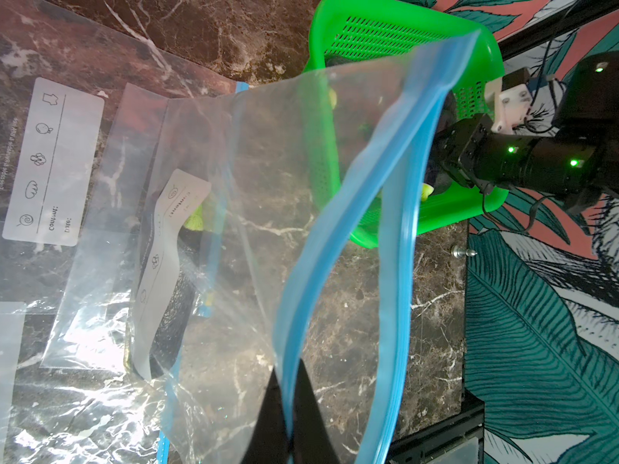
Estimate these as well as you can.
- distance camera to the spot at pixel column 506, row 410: 22.9 inches
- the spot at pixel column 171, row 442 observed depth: 11.0 inches
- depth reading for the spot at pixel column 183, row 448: 11.1 inches
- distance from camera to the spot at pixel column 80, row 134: 9.1 inches
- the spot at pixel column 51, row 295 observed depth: 8.8 inches
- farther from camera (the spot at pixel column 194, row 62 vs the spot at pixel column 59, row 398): the spot at pixel column 194, row 62
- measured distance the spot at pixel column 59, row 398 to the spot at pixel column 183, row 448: 5.3 inches
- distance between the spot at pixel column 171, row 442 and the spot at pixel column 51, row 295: 7.6 inches
